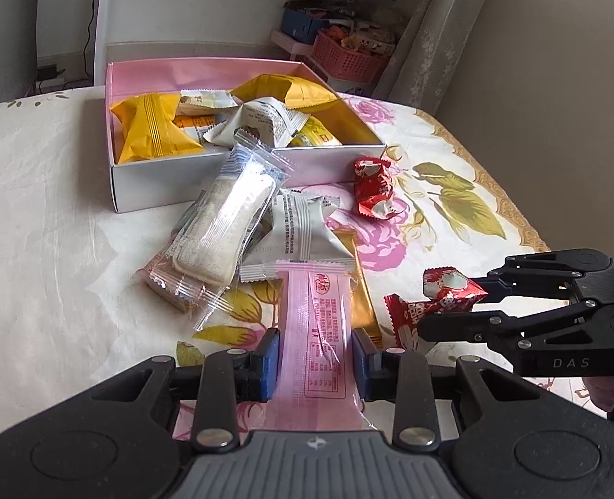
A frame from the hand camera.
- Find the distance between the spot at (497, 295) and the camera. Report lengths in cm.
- The spot at (497, 295) has a depth from the camera of 20.9 cm.
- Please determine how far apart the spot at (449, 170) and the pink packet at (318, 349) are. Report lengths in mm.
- The vector from the spot at (449, 170) to the pink packet at (318, 349) has a length of 395 mm.
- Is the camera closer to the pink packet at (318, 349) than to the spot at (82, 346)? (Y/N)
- Y
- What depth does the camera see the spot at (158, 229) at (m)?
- From the viewpoint of this photo, the spot at (158, 229) is 0.238 m away.
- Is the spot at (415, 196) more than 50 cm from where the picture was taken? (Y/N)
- N
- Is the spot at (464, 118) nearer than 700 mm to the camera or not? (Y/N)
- N
